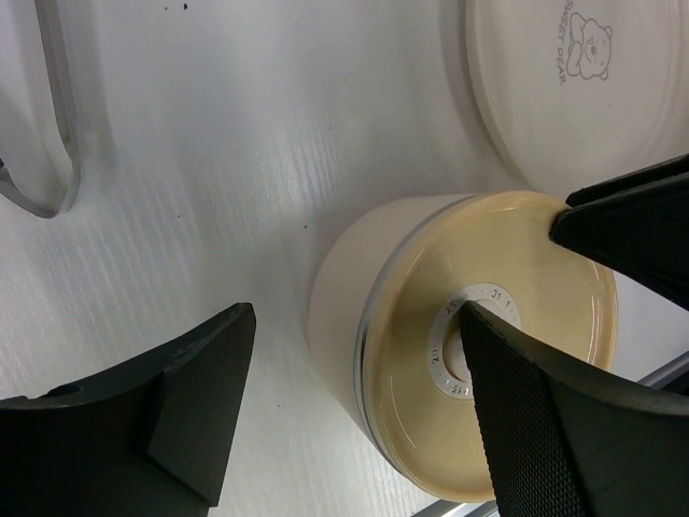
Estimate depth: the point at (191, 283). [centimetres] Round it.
17 centimetres.
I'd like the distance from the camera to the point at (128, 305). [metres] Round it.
0.16 metres.
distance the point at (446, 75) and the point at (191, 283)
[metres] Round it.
0.16 metres.
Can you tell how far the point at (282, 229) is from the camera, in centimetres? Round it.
18 centimetres.
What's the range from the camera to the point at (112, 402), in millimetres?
67 millimetres.
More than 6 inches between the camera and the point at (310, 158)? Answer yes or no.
Yes.
